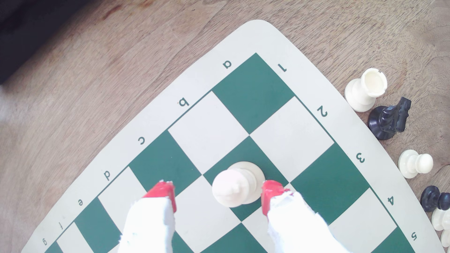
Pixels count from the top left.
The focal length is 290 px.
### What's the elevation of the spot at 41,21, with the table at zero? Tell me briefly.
It's 3.8 cm up.

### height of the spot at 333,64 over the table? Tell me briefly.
It's 0.0 cm up.

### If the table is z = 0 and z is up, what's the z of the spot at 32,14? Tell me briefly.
Its height is 4.9 cm.

